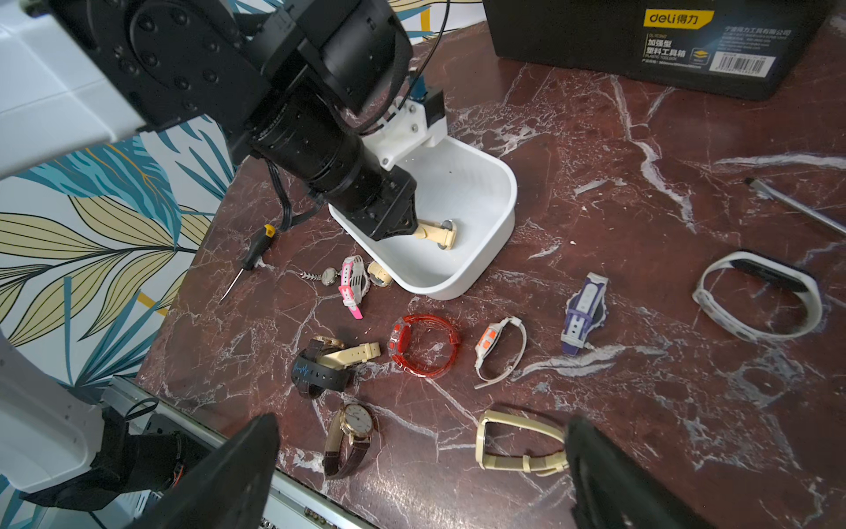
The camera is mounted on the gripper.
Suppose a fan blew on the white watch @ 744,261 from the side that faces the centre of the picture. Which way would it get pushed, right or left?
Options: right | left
right
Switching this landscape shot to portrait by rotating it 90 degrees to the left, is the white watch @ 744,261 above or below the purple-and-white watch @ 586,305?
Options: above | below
above
